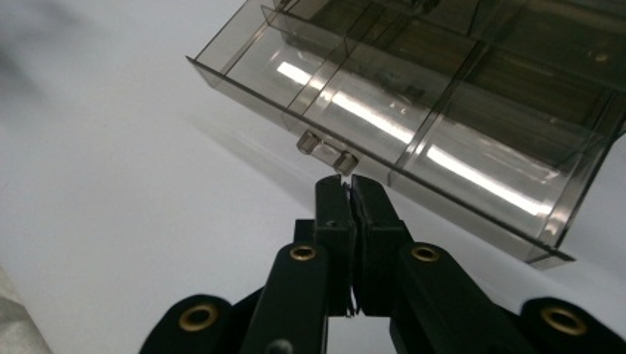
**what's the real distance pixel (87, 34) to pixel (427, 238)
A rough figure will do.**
15 inches

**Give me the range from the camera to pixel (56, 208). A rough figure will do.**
10 inches

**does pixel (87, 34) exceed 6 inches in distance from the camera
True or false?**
true

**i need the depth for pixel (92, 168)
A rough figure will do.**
10 inches

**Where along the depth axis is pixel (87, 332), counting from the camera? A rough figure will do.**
8 inches

